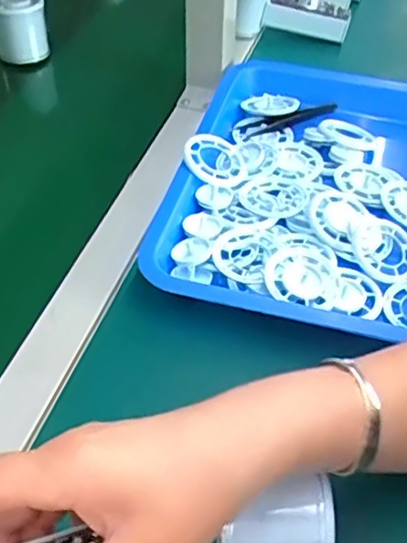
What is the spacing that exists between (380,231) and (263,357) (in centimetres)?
14.8

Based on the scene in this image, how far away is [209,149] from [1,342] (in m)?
0.74

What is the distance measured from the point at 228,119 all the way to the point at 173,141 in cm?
5.9

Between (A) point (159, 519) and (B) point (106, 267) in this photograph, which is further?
(B) point (106, 267)

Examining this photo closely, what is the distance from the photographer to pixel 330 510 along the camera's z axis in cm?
32.1

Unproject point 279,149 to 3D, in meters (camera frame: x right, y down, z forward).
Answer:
(0.069, -0.110, 0.589)

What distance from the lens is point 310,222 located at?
52.1cm

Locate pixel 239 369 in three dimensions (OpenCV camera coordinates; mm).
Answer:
(26, 72, 467)

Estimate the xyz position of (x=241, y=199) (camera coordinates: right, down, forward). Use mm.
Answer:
(32, -60, 542)

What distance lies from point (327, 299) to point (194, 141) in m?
0.19

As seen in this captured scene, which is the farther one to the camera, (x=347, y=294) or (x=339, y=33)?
(x=339, y=33)

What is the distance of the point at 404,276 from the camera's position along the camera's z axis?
0.50m

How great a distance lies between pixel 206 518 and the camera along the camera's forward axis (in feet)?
0.80

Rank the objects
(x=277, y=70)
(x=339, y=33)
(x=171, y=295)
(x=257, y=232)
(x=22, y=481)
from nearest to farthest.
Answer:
1. (x=22, y=481)
2. (x=171, y=295)
3. (x=257, y=232)
4. (x=277, y=70)
5. (x=339, y=33)

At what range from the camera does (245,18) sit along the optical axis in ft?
2.42

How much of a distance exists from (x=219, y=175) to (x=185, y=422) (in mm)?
317

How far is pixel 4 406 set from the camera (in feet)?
1.51

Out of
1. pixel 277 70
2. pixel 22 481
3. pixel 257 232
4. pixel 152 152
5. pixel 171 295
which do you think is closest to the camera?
pixel 22 481

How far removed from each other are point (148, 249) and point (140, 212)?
98mm

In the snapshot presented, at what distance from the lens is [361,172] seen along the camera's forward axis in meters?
0.58

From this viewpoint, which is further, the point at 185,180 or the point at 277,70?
the point at 277,70

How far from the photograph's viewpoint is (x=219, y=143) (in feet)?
1.86

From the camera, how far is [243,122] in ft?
2.04
